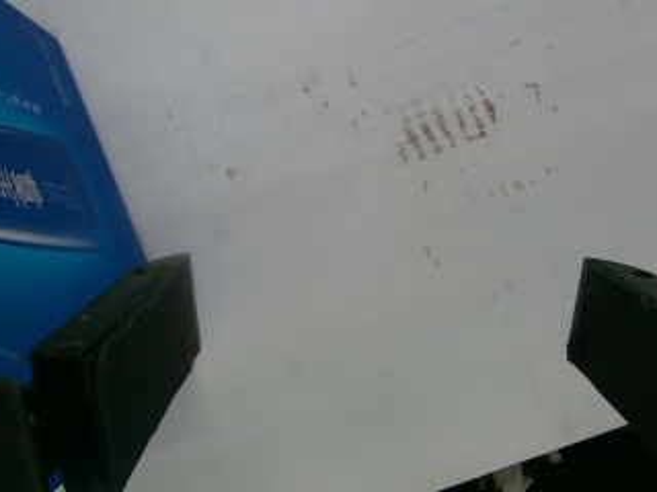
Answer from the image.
the depth at pixel <282, 431>?
Answer: About 31.1 cm from the camera.
How far away from the viewer does pixel <489, 265> sit?
Answer: Roughly 30.4 cm from the viewpoint.
Between pixel <21, 349> and pixel <274, 431>, which is at greater depth?
Answer: I'd go with pixel <274, 431>.
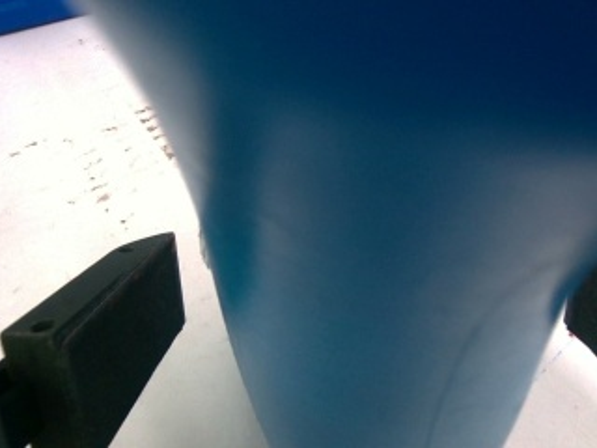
the depth at pixel <40, 325>?
Answer: About 6.6 cm from the camera.
How far away from the viewer does pixel <43, 116> sit?
Answer: Roughly 27.6 cm from the viewpoint.
Between pixel <124, 99> and pixel <38, 271>, which is at greater depth?
Answer: I'd go with pixel <124, 99>.
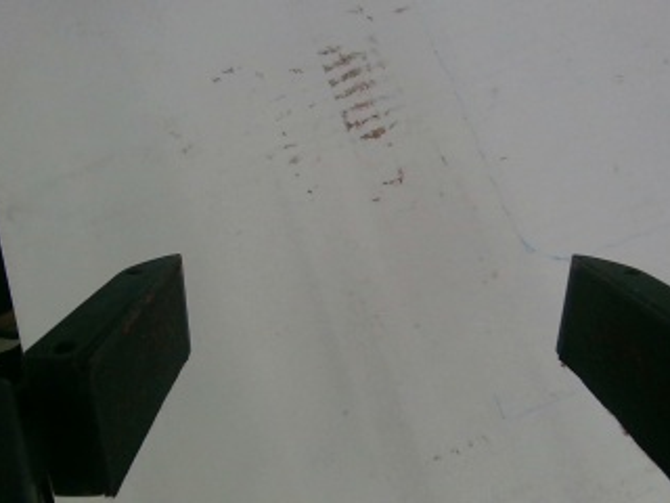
the depth at pixel <365, 252>?
Answer: About 28.0 cm from the camera.
How far away from the viewer does pixel <551, 200> sit?
Answer: Roughly 29.3 cm from the viewpoint.
Between pixel <162, 447> and pixel <497, 66>, which is at greater depth?
Answer: I'd go with pixel <497, 66>.
